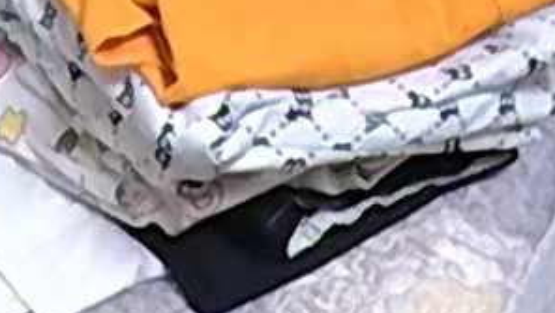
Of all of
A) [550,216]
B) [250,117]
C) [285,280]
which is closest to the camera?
[250,117]

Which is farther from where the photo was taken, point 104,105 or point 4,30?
point 4,30

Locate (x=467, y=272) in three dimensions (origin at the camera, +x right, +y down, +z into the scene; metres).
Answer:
(0.107, 0.066, 0.660)

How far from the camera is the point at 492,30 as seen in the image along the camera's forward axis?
2.117 feet

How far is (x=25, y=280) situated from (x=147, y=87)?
0.127m

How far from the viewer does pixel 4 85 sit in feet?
2.222

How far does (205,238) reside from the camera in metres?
0.610

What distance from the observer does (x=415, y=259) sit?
0.652m

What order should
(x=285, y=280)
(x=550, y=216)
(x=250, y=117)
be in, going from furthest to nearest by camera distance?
(x=550, y=216), (x=285, y=280), (x=250, y=117)

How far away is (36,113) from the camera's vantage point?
0.662 m

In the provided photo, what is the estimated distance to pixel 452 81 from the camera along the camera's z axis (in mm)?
624

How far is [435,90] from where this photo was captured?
0.622m

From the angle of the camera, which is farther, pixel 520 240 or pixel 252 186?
pixel 520 240

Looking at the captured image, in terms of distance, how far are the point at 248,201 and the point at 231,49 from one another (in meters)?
0.083

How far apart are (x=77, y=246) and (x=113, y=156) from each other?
0.053 metres

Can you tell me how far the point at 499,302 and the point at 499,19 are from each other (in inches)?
6.33

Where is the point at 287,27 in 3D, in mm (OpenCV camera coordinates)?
(5, -68, 608)

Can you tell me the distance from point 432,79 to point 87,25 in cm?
18.6

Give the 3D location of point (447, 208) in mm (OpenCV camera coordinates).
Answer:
(100, 31, 686)

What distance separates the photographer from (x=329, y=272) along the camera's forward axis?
64.0 cm

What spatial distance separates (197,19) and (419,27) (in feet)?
0.403

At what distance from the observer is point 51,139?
2.139 ft
